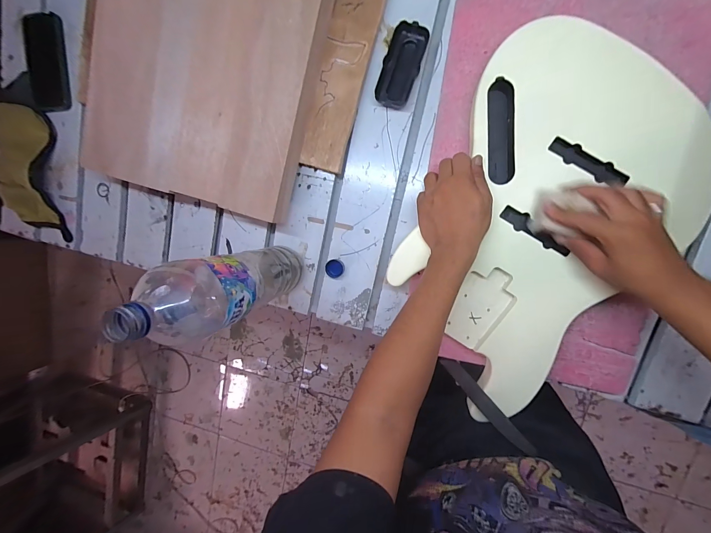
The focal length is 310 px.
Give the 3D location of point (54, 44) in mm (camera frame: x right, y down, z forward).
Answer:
(-552, -408, 564)

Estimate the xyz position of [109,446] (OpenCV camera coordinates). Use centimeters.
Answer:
(-123.8, 90.3, 154.6)

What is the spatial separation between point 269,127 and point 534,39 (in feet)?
1.189

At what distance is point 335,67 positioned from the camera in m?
0.468

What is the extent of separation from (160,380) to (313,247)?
1.569 m

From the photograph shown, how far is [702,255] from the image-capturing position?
42.7 cm

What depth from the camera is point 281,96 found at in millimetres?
443

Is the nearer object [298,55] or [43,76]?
[298,55]

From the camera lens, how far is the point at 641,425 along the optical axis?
1187 millimetres

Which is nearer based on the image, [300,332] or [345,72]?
[345,72]

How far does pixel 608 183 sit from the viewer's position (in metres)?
0.377

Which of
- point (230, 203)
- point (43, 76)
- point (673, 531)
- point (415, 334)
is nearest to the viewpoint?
point (415, 334)

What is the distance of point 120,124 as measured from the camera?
480mm

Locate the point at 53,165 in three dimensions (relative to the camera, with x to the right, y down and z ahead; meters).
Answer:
(-0.595, -0.200, 0.605)

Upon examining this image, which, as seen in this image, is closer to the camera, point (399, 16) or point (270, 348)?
point (399, 16)

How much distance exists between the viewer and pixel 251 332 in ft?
4.876

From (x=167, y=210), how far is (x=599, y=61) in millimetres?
703

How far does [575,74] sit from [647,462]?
1.559 meters

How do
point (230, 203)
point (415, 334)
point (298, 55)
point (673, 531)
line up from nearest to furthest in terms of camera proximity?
1. point (415, 334)
2. point (298, 55)
3. point (230, 203)
4. point (673, 531)

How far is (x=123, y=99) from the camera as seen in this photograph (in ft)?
1.554

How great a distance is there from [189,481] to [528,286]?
2015 millimetres

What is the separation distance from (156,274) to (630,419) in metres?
1.651

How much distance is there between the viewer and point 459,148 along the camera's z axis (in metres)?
0.457
